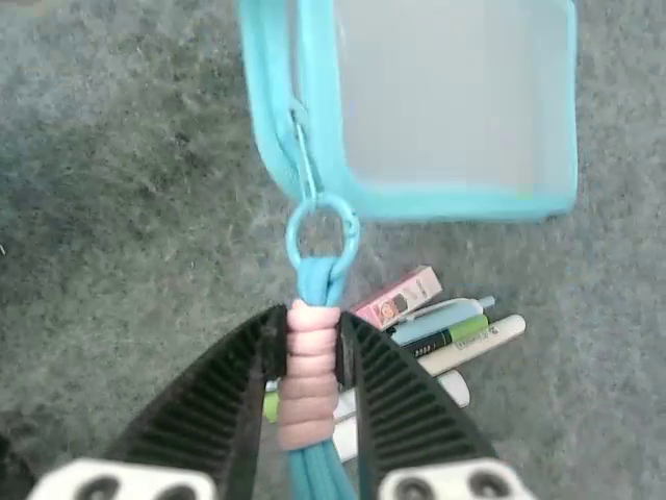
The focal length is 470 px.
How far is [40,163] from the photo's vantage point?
0.23m

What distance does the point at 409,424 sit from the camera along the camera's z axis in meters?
0.09

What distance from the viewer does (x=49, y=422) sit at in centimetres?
23.8

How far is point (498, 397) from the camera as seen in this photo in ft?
0.93

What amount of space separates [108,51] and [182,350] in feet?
0.52

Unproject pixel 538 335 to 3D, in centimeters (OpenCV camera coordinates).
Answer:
(12.0, 5.2, 28.9)

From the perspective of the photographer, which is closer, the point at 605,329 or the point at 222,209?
the point at 222,209

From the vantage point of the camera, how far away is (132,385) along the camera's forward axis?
24.5cm

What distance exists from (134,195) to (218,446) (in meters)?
0.19

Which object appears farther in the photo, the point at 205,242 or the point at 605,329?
the point at 605,329

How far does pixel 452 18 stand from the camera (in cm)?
26.9

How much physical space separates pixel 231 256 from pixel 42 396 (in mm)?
117

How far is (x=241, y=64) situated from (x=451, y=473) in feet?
0.76

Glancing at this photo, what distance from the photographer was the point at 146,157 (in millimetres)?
242

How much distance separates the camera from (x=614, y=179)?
31.3 cm

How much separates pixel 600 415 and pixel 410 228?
0.579ft

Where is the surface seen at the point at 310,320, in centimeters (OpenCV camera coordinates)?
(-0.9, 1.9, 12.6)

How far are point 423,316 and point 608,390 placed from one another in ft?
0.47

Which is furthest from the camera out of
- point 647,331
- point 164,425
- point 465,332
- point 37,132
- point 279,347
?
point 647,331

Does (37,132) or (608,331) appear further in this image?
(608,331)

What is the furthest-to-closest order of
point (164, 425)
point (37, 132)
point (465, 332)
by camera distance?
point (465, 332)
point (37, 132)
point (164, 425)

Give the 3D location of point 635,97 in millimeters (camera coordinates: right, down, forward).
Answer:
(194, -102, 312)

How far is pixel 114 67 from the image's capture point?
0.783 feet
